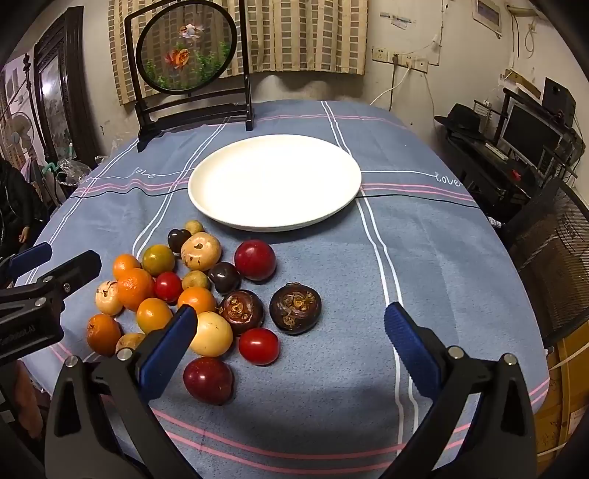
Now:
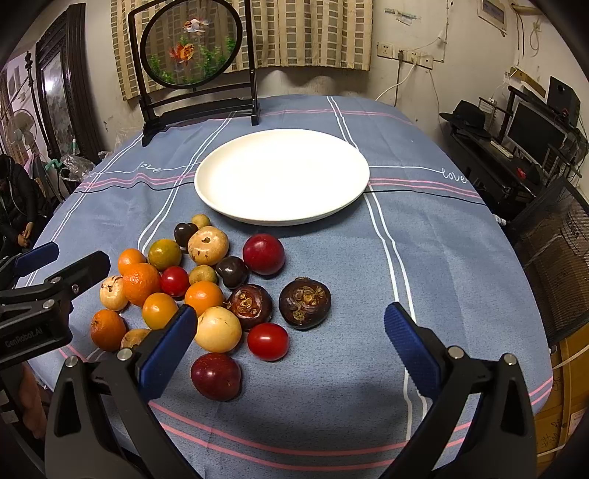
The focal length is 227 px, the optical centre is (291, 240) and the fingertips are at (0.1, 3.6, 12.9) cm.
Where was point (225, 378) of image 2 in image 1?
[217, 382]
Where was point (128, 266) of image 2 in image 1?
[123, 271]
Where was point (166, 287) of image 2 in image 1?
[159, 292]
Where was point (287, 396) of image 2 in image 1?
[278, 400]
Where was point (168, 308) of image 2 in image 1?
[162, 313]
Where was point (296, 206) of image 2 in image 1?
[288, 212]
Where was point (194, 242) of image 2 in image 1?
[187, 248]
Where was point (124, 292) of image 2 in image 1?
[118, 297]
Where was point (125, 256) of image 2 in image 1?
[120, 262]
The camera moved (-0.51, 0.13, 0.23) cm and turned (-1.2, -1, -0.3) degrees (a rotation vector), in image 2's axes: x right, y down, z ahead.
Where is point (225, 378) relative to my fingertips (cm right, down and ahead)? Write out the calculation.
In image 1: (217, 382)
Lens distortion: too large to triangulate
Depth by eye ~ 13.6 cm
Right of the camera ~ -4.7 cm
Down from the camera ~ 9.9 cm
Offset = (right, down, depth) - fingertips = (-4.7, 9.9, 13.6) - (0.1, 3.6, 12.9) = (-4.8, 6.3, 0.7) cm
Between the fingers? no
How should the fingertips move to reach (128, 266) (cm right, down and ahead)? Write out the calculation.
In image 1: (123, 271)
Lens distortion: too large to triangulate
Depth by eye ~ 20.5 cm
Right of the camera ~ -18.3 cm
Down from the camera ~ 2.8 cm
Offset = (right, down, depth) - fingertips = (-18.3, 2.8, 20.5) - (0.1, 3.6, 12.9) = (-18.4, -0.8, 7.6) cm
Between the fingers? no
